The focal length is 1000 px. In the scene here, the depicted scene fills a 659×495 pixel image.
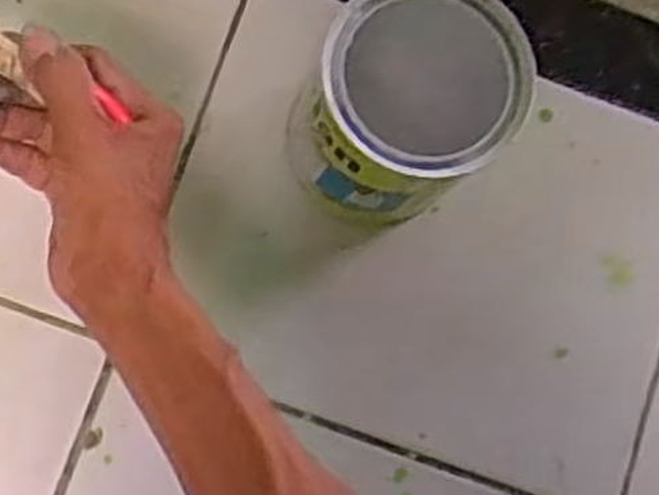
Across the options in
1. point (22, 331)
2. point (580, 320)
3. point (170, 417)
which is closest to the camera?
point (170, 417)

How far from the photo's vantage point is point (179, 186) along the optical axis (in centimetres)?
60.3

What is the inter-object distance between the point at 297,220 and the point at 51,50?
20.9 cm

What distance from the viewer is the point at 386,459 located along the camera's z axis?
1.941 feet

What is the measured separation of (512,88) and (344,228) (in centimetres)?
13.2

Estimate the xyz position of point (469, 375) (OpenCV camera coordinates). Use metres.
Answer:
(0.080, 0.075, 0.604)

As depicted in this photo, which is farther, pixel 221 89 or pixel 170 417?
pixel 221 89

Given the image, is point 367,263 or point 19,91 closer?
point 19,91

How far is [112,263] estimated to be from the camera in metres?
0.415

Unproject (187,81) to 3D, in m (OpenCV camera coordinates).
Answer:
(-0.087, -0.102, 0.612)

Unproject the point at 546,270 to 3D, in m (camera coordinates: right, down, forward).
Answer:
(0.127, 0.014, 0.628)

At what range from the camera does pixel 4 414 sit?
558 millimetres

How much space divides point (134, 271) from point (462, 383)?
256 mm

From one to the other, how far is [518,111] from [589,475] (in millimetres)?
221

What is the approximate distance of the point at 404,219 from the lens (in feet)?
1.990

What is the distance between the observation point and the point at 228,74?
61.8 centimetres

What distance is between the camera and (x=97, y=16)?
61.1cm

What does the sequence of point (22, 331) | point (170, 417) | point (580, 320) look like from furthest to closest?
point (580, 320)
point (22, 331)
point (170, 417)

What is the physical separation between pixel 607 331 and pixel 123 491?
30.0cm

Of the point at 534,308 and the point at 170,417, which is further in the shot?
the point at 534,308

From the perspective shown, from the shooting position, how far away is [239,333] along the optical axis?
59.0 centimetres

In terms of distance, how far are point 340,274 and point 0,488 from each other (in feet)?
0.764

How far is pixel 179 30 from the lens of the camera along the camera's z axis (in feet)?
2.028
